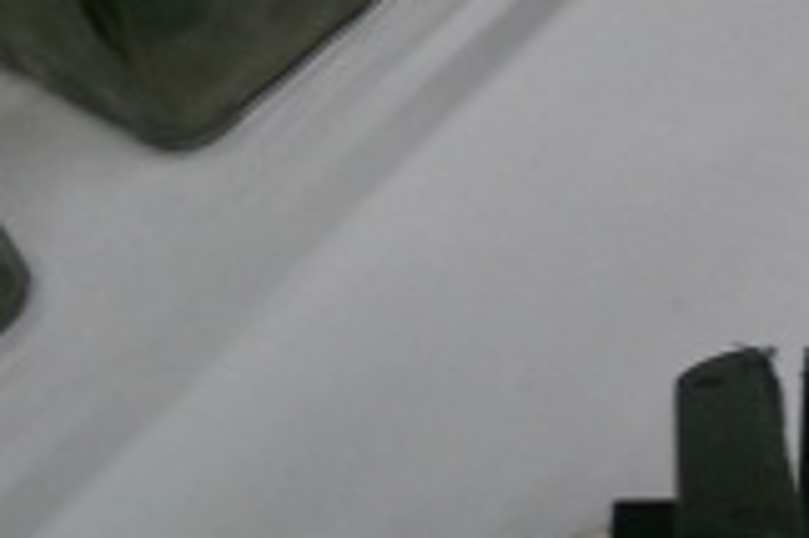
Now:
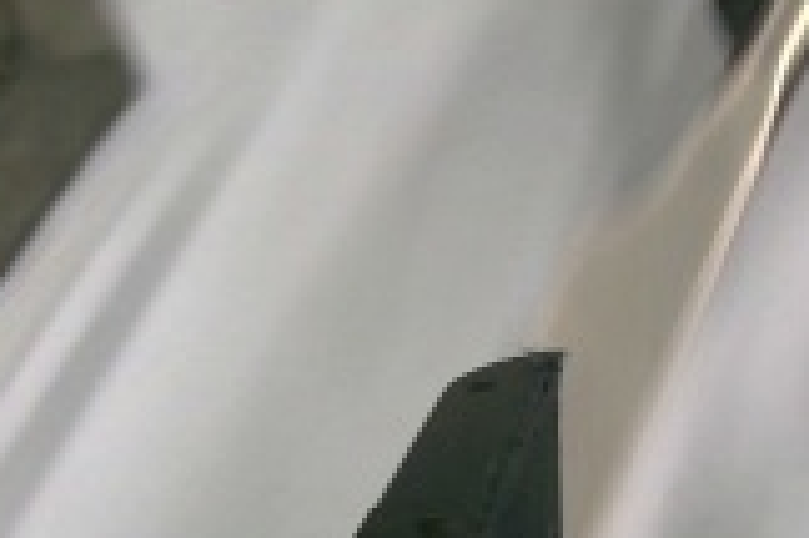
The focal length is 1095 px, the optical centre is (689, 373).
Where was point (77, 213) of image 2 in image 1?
out of view
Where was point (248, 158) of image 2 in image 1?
out of view
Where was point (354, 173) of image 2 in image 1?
out of view
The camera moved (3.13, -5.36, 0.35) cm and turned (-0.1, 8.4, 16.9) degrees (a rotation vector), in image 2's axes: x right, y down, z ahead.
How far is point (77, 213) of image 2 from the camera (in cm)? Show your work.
Match in image 1: out of view, so can't triangulate
Depth ~ 23.2 cm
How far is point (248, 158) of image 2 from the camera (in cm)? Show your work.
Match in image 1: out of view, so can't triangulate
Depth ~ 24.3 cm
